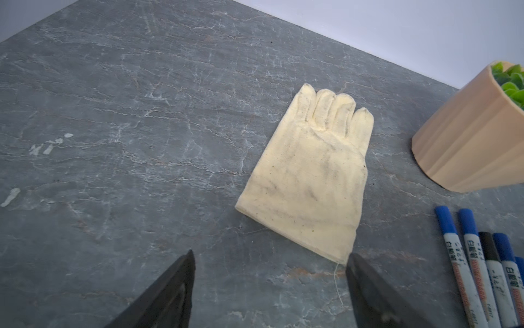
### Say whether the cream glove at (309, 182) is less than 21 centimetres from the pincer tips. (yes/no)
yes

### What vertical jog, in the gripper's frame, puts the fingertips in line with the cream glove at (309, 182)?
down by 3.8 centimetres

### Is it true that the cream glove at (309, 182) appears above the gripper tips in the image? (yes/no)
yes

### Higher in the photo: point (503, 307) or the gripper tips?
the gripper tips

